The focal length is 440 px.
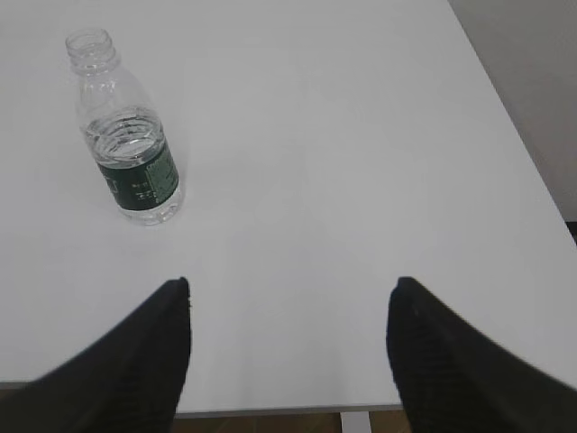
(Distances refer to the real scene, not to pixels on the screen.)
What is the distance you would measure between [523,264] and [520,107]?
0.50 meters

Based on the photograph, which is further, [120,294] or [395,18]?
[395,18]

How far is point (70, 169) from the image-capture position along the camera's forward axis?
45.2 centimetres

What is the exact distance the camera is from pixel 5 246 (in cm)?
39.5

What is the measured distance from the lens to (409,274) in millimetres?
380

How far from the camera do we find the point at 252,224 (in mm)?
412

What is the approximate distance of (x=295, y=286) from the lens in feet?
1.22

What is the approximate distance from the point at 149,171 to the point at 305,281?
0.16 metres

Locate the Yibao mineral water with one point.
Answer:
(127,135)

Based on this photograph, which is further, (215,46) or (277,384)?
(215,46)

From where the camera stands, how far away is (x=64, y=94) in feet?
1.72

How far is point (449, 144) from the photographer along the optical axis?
1.585 feet

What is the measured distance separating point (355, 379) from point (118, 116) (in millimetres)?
259

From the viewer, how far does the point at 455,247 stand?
0.40 metres

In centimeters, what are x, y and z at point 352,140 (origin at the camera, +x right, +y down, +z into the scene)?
(6.8, -6.6, 48.6)

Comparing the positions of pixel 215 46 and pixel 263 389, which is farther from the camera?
pixel 215 46

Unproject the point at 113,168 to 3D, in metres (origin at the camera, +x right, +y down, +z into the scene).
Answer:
(-0.139, -0.025, 0.349)

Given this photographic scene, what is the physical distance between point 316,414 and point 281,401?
0.088 ft
